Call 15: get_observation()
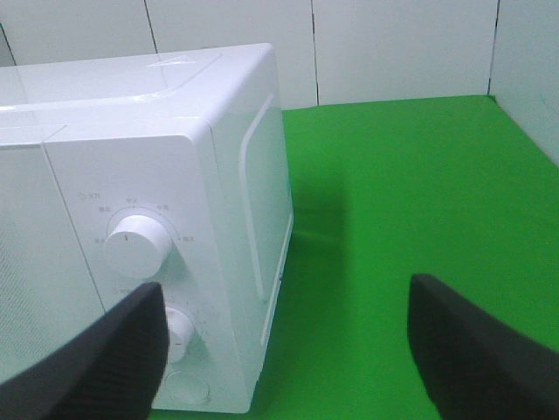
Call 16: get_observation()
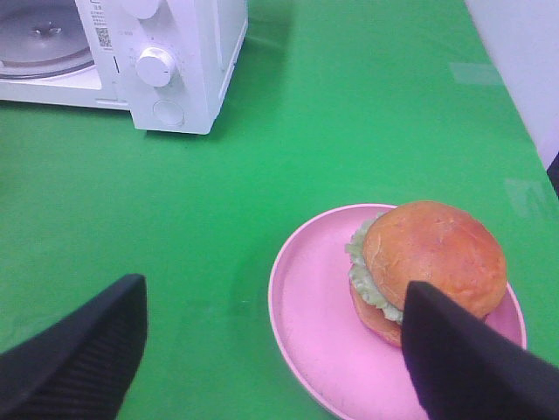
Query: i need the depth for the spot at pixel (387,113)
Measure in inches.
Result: Approx. 22.6 inches.
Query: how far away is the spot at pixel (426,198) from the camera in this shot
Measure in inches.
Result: Approx. 18.6 inches.
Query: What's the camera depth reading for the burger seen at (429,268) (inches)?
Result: Approx. 12.3 inches.
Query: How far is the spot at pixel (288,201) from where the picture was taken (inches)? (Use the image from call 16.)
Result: Approx. 18.5 inches.
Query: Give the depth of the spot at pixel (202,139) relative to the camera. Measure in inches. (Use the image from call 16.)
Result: Approx. 21.1 inches.
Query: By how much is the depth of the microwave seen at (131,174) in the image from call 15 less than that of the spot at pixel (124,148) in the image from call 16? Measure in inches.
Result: 10.6 inches.
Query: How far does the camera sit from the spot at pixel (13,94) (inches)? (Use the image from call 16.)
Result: Approx. 21.0 inches.
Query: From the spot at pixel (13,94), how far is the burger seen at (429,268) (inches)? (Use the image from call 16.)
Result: Approx. 20.1 inches.
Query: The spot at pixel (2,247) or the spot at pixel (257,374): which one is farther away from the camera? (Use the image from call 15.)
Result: The spot at pixel (257,374).
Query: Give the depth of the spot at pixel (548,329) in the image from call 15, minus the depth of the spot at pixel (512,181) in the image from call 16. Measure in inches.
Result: -3.8 inches.
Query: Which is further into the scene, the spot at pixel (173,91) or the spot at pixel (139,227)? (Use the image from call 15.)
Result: The spot at pixel (173,91).
